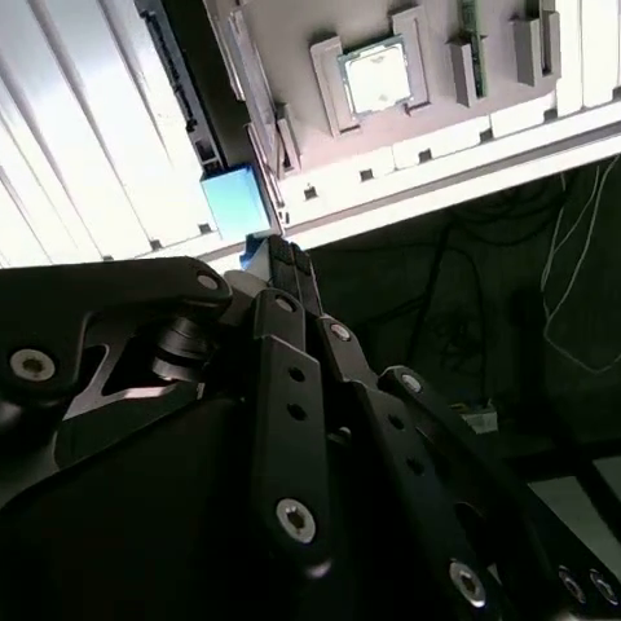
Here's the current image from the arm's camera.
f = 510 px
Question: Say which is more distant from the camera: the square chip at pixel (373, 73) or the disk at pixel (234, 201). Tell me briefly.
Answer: I think the square chip.

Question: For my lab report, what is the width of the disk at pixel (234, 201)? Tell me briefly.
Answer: Looks like 21 mm.

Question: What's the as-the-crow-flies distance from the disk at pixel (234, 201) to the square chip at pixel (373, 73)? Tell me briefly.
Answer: It comes to 161 mm.

